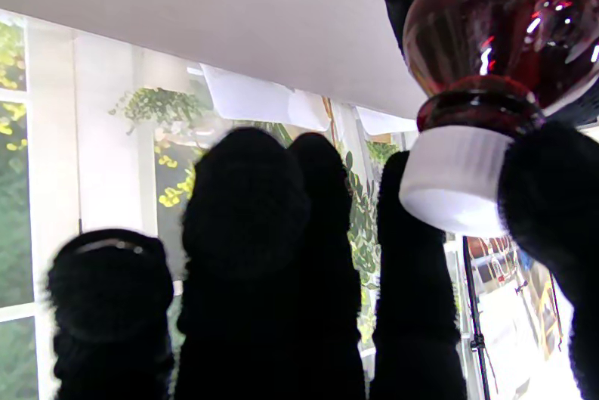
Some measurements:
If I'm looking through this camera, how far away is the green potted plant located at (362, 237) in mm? About 887 mm.
